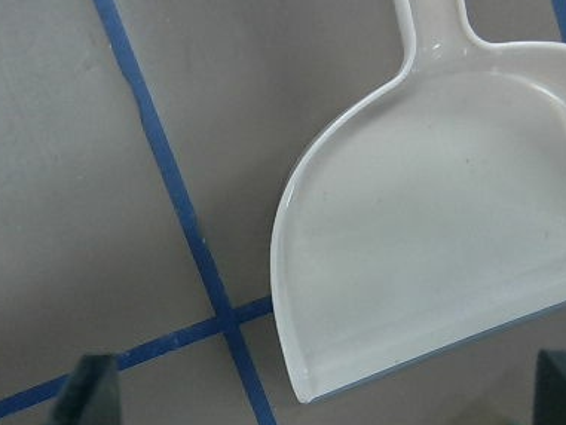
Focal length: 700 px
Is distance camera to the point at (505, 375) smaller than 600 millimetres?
yes
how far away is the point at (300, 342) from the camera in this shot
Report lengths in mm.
398 millimetres
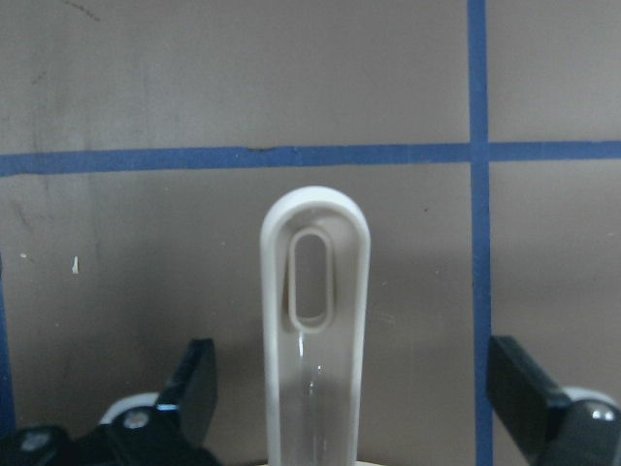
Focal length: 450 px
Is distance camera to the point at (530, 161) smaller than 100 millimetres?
no
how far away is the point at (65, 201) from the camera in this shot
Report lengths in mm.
210 millimetres
